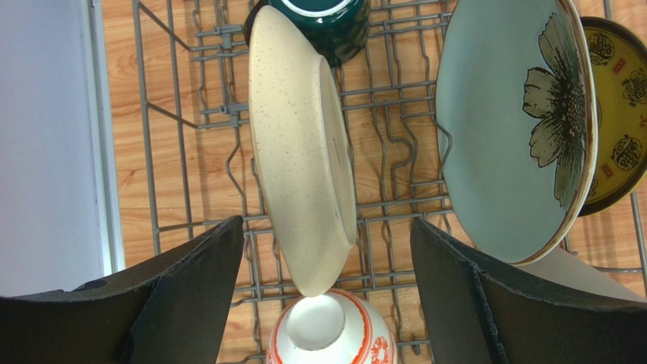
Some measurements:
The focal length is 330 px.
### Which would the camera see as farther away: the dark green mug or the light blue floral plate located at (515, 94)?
dark green mug

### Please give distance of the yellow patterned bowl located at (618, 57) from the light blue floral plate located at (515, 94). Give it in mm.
70

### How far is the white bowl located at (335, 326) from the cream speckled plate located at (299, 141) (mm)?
155

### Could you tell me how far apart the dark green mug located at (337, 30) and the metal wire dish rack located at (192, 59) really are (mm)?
174

